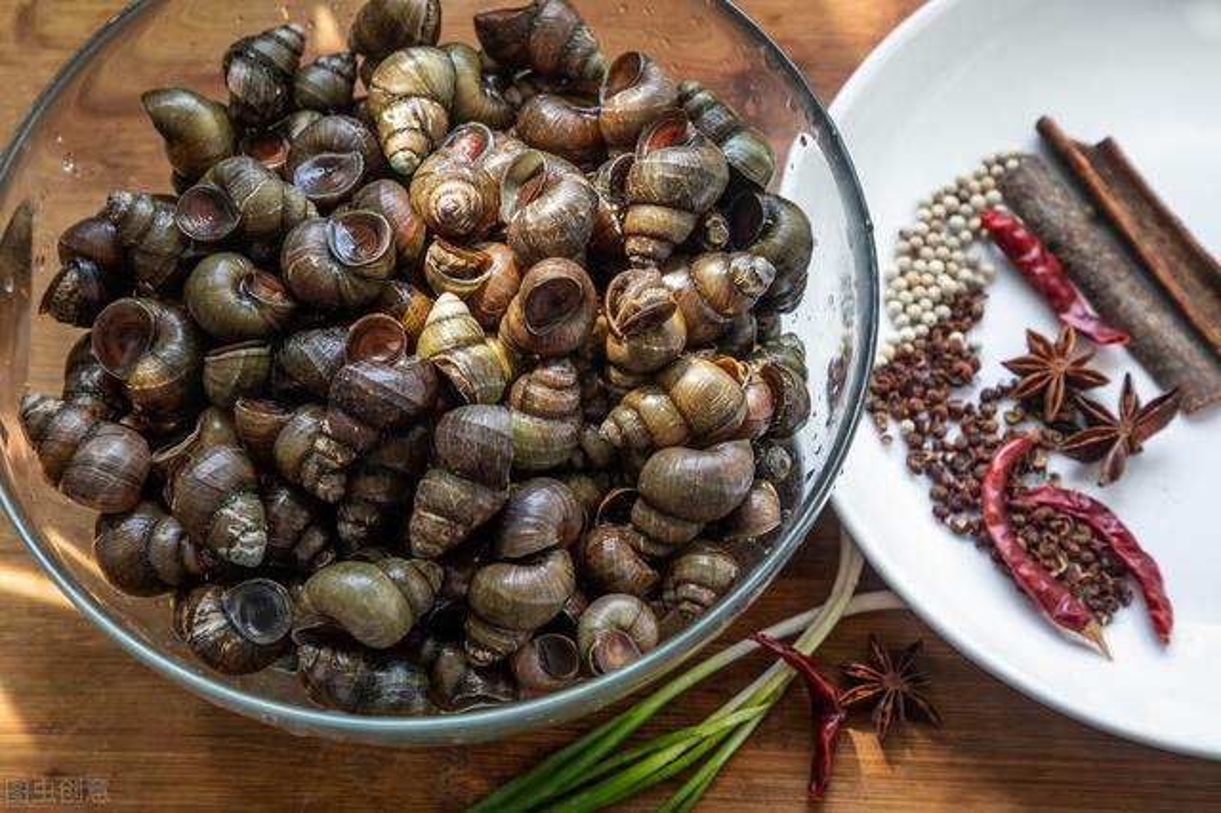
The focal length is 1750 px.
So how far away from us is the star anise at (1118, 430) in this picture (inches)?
That's 16.6in.
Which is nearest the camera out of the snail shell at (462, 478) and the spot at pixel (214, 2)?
The snail shell at (462, 478) is closer.
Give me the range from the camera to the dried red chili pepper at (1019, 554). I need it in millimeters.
About 409mm from the camera.
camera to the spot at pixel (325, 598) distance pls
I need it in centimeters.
It's roughly 32.8cm from the lens.
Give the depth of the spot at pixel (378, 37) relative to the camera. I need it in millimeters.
About 374mm.
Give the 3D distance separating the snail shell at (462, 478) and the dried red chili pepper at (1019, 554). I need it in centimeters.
Around 14.8cm, point to point.
